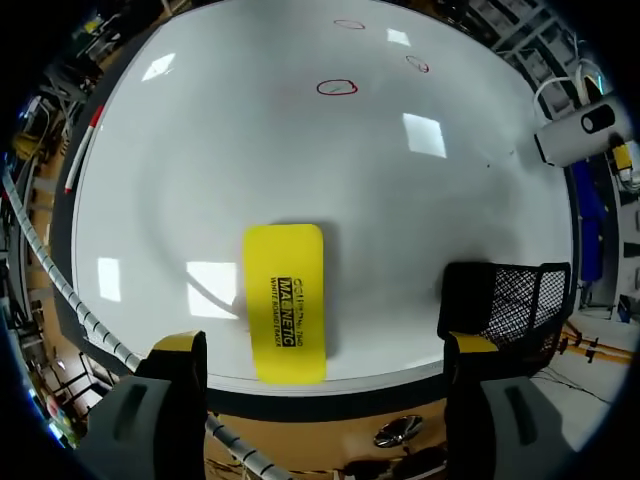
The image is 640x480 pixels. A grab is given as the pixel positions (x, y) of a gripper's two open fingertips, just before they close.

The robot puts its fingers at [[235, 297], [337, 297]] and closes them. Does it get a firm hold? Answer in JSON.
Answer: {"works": true}

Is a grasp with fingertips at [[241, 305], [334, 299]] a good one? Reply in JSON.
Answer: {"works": true}

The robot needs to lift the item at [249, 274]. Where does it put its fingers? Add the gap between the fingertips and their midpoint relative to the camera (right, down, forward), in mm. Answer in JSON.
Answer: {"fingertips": [[240, 306], [336, 303]], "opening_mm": 69, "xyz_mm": [-27, 43, 143]}

